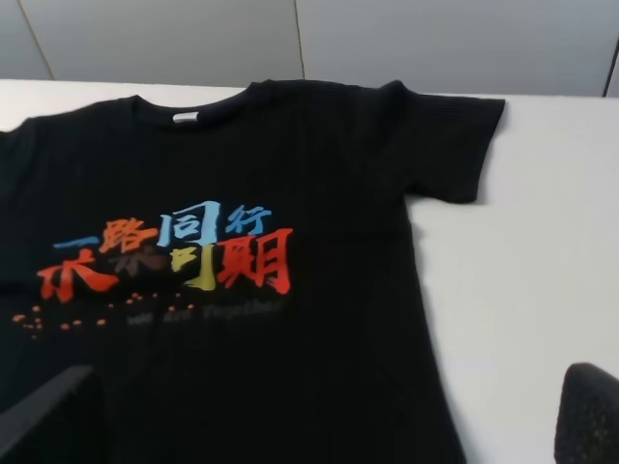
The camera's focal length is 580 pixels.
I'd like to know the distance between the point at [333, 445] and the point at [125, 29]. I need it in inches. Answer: Best guess: 27.5 in.
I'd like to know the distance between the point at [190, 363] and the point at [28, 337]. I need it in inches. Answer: Best guess: 5.6 in.
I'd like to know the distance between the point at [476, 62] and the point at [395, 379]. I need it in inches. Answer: Best guess: 19.7 in.
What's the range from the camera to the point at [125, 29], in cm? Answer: I'd estimate 84.7 cm.
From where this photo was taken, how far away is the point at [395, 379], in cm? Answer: About 40.2 cm from the camera.
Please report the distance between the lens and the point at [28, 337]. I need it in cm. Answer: 47.5 cm from the camera.
